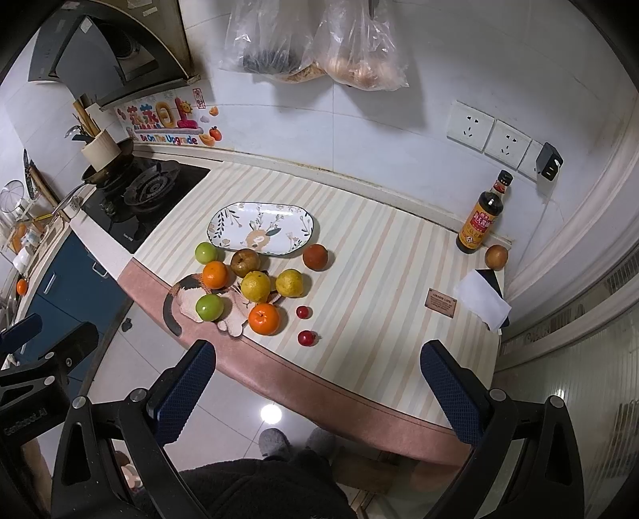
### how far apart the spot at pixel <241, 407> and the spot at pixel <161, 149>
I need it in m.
1.323 m

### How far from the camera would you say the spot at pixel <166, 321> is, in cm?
49.8 cm

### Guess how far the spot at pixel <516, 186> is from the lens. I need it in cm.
40.6 cm

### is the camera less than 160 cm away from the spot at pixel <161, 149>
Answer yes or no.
Yes

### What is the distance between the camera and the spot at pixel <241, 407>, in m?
1.073 m

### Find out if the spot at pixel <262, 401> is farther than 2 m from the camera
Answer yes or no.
No

